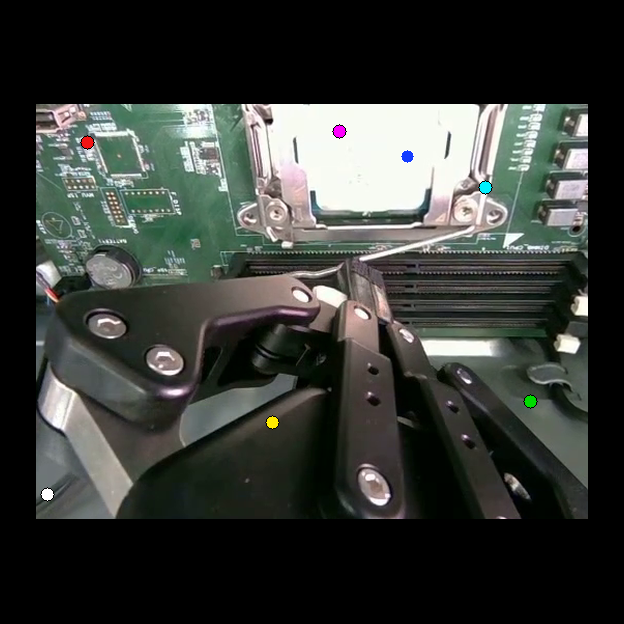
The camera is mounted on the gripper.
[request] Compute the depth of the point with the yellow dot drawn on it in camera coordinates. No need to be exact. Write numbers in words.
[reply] Eight centimetres.
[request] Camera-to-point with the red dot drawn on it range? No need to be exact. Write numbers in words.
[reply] Fifteen centimetres.
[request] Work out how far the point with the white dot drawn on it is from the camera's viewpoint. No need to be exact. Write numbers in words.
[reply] Fifteen centimetres.
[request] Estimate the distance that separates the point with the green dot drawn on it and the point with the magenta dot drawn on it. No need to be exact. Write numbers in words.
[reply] Thirteen centimetres.
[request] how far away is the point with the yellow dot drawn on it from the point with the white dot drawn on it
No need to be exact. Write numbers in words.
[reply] Twelve centimetres.
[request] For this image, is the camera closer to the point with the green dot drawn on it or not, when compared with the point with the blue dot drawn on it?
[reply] Nope.
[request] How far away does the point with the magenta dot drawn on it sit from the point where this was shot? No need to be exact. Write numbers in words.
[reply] Thirteen centimetres.
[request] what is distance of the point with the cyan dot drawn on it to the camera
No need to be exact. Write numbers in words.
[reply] Fourteen centimetres.
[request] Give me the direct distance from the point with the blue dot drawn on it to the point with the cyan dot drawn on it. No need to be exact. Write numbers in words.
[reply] Three centimetres.
